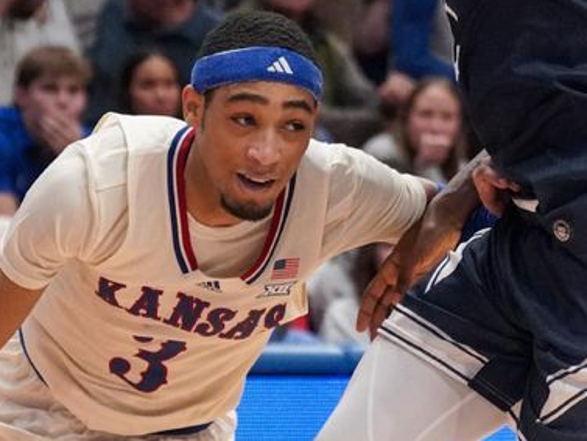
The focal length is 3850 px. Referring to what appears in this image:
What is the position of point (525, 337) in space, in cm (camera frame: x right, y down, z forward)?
(44, 22, 739)

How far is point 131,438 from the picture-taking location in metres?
8.02

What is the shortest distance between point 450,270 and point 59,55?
6560mm

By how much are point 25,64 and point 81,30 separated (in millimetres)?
1972

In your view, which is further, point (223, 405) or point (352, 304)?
point (352, 304)

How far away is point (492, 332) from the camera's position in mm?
7399

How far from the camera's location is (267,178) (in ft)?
24.2

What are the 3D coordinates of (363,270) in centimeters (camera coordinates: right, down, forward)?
(24, 17, 1317)

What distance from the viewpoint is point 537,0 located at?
6857 mm

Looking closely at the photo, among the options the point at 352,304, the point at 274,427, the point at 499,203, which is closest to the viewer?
the point at 499,203

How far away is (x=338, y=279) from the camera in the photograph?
44.0 feet

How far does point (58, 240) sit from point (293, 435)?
2.73m

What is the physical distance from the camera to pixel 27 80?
13989mm

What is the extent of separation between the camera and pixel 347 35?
16158mm

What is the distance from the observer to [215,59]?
291 inches

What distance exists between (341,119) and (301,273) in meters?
7.18

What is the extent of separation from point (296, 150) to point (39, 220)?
1.68ft

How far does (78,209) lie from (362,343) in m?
4.28

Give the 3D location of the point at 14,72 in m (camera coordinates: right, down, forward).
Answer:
(-1.08, -0.57, 14.84)

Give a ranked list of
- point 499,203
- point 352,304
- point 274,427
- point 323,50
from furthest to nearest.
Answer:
point 323,50 > point 352,304 > point 274,427 > point 499,203

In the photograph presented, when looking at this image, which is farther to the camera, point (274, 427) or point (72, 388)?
point (274, 427)

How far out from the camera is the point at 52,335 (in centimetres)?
804

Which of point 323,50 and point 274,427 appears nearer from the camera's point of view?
point 274,427
